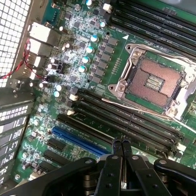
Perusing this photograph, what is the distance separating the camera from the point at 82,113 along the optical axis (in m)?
0.219

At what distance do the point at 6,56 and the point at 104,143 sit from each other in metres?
0.161

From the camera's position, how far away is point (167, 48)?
187mm

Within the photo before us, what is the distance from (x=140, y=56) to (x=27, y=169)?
240 millimetres

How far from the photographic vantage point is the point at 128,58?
0.647ft

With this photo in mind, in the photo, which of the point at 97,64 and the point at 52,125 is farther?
the point at 52,125

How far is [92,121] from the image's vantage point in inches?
8.12

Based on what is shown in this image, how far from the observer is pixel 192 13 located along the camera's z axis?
0.588 ft

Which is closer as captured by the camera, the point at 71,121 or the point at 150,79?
the point at 150,79

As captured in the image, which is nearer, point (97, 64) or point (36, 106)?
point (97, 64)

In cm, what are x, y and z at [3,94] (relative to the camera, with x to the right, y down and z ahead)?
(-11.5, -0.5, 20.4)

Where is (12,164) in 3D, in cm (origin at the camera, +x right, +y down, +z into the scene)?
(-13.4, 10.4, 26.0)

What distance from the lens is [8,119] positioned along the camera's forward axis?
199 millimetres

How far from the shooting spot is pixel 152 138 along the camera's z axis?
0.668 ft

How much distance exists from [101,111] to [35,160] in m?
0.133

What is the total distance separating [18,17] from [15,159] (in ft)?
0.674

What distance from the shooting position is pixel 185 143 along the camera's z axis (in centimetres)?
18.7
